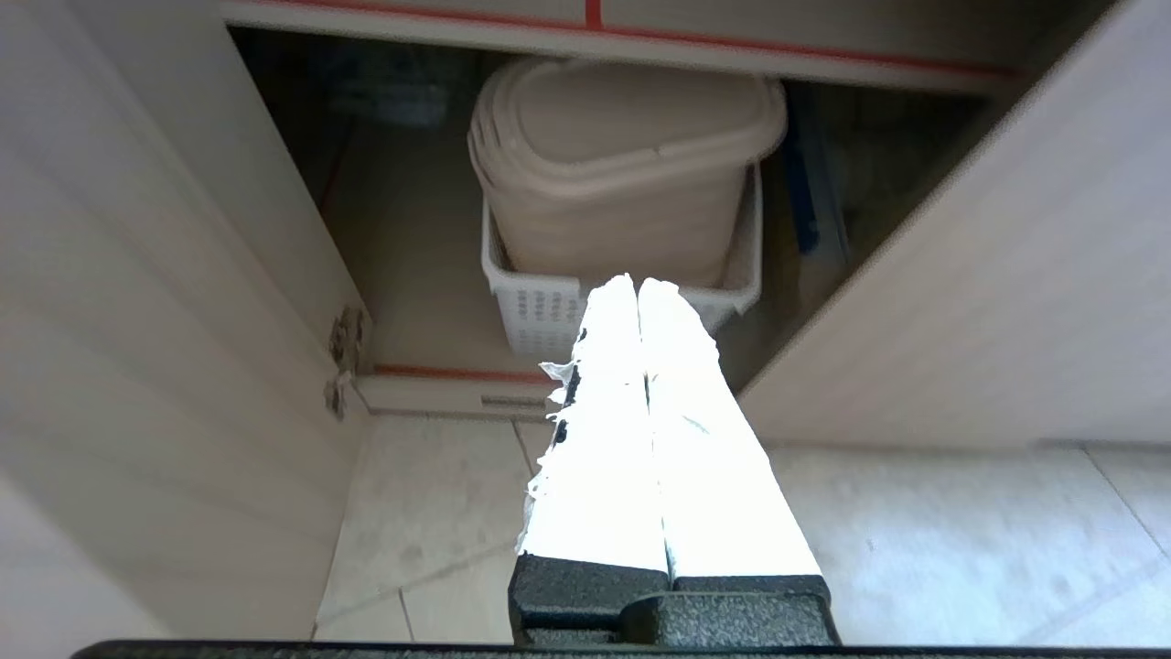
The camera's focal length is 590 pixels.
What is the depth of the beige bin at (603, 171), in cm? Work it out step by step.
Physical size ≈ 22.5 cm
Edges: (472, 160), (743, 183)
Size in pixels = √((743 − 472)² + (183 − 160)²) = 272 px
Depth = focal length × physical size ÷ size in pixels = 590 × 22.5 ÷ 272 = 48.8 cm
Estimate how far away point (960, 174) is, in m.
0.289
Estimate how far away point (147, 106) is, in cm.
29.4
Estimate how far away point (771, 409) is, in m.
0.628
